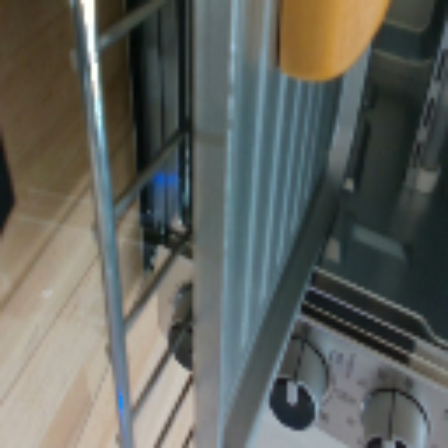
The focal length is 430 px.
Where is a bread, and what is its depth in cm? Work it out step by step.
Location: (334, 33)
Endpoints: (281, 40), (369, 40)
Size in pixels = 369 - 281 = 88 px
Real size ≈ 2.8 cm
Distance = focal length × real size / size in pixels = 430 × 2.8 / 88 = 13.7 cm
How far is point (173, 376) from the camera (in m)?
0.402
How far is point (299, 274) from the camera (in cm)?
24.4
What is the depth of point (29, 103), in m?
0.178
